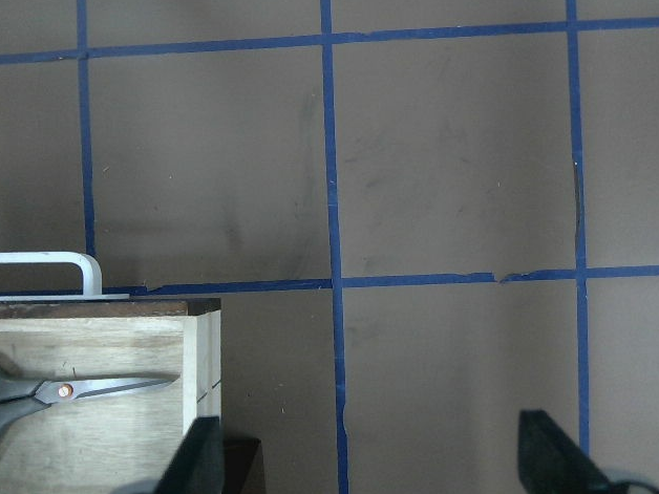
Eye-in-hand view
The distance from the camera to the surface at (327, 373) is 48.4 cm.
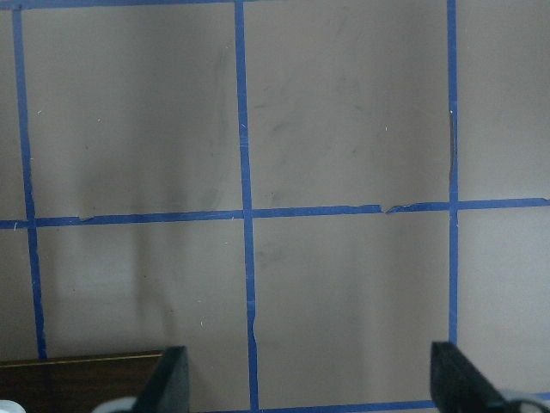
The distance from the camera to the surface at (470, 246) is 46.7 cm.
